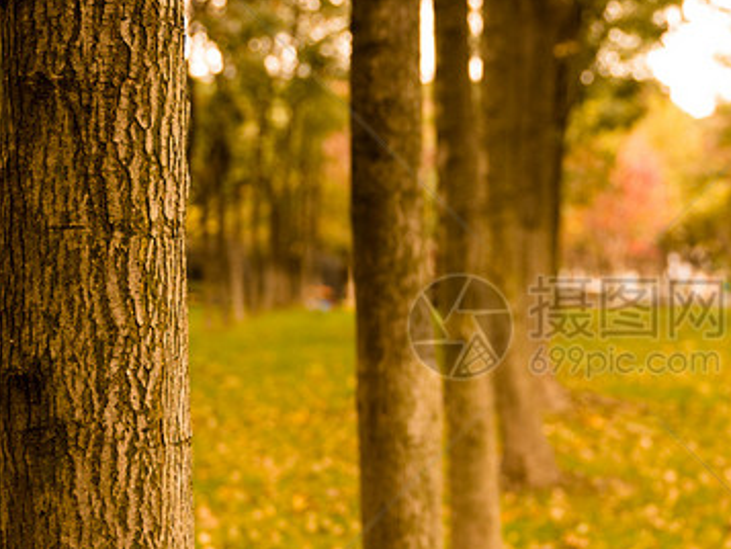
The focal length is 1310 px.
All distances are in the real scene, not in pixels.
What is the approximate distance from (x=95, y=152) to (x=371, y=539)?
4601mm

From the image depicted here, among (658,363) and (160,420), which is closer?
(160,420)

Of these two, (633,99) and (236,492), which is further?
(633,99)

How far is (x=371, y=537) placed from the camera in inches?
308

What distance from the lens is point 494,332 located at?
12.9 m

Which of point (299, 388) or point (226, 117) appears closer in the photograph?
point (299, 388)

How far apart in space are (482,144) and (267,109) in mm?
24693

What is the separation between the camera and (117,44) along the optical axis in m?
3.72

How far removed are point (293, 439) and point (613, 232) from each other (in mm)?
53575

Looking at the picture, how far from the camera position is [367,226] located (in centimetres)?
772

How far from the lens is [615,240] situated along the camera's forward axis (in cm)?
6929

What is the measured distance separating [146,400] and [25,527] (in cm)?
47

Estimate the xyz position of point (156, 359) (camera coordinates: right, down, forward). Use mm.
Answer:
(-576, 241, 3811)

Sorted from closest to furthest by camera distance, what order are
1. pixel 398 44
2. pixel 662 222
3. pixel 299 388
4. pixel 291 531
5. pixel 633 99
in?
pixel 398 44, pixel 291 531, pixel 299 388, pixel 633 99, pixel 662 222

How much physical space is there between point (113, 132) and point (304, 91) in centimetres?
3214

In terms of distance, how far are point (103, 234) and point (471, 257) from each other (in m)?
8.42

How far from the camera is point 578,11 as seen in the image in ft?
83.5

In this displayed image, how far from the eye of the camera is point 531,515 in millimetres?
14318

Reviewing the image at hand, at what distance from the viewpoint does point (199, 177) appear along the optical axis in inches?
1519

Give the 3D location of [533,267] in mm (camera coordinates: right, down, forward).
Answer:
(2123, -95, 16591)

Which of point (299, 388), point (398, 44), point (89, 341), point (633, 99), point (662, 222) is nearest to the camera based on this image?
point (89, 341)

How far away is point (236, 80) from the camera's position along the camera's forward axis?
34656mm

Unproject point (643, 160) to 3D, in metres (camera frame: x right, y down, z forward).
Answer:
(14.76, -6.09, 68.99)
